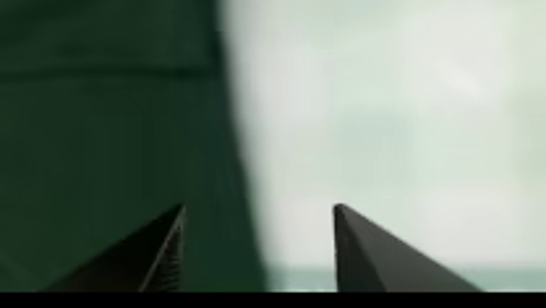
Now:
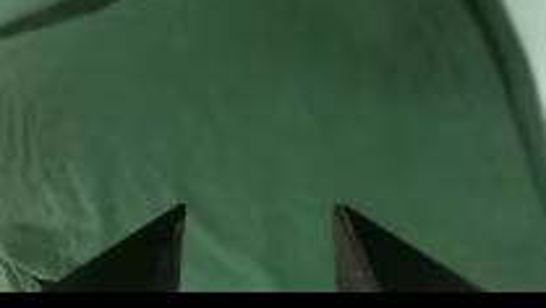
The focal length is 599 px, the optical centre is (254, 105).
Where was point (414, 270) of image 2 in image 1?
on the gripper
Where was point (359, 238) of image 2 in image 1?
on the gripper
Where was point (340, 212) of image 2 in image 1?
on the gripper
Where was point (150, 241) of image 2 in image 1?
on the gripper
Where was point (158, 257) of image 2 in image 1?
on the gripper
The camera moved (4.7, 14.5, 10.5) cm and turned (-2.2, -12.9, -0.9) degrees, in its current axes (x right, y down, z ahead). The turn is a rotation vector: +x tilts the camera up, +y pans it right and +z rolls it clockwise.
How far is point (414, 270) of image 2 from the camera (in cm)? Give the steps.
Match in image 1: it moves with the camera, so can't triangulate
Depth by eye: about 14.2 cm
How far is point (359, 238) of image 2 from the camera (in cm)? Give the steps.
Match in image 1: it moves with the camera, so can't triangulate
Depth by eye: about 16.5 cm
